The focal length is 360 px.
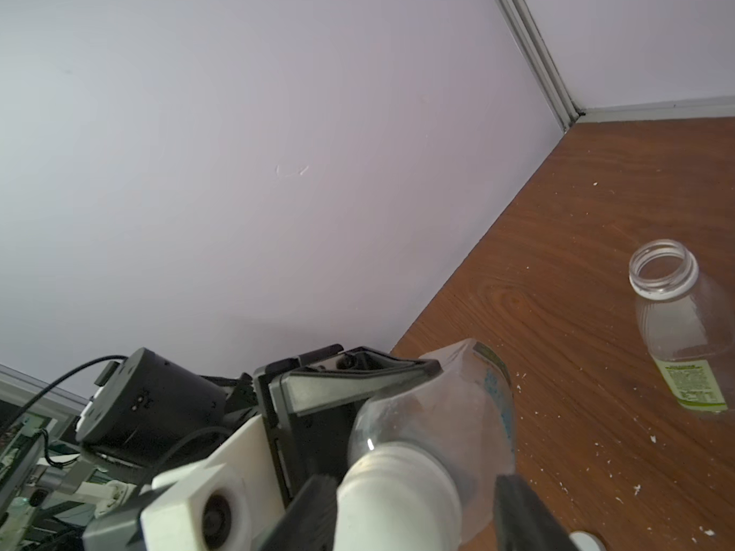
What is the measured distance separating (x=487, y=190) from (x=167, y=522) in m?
0.74

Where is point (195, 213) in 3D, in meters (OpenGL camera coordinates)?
(-0.264, 0.089, -0.594)

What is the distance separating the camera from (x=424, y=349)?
2.213 ft

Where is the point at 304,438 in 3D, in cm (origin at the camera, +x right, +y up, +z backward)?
(-3.2, -8.1, -19.2)

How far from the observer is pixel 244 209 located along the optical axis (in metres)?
0.61

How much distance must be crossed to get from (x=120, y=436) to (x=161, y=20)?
0.52 m

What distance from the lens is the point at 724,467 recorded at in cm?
28.5

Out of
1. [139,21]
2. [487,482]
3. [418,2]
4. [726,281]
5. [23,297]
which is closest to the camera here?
[487,482]

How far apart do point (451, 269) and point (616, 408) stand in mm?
437

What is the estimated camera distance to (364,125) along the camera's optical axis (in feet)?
2.09

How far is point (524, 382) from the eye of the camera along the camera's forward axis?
0.47 metres

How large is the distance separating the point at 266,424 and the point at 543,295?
1.556 feet

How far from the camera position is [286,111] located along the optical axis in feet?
1.95

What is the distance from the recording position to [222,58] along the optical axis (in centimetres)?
54.9

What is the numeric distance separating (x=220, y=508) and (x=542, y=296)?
51.5cm

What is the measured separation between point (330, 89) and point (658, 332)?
55.0 centimetres

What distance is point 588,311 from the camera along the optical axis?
46.5 centimetres

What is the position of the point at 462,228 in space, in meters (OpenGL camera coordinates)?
(0.206, 0.092, -0.754)

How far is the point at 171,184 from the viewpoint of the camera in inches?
22.53

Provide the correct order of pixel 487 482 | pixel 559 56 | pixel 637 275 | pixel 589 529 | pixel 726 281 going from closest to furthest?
1. pixel 487 482
2. pixel 637 275
3. pixel 589 529
4. pixel 726 281
5. pixel 559 56

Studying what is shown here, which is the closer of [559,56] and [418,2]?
[418,2]

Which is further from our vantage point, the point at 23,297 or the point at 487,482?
the point at 23,297

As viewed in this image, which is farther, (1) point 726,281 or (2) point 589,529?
(1) point 726,281
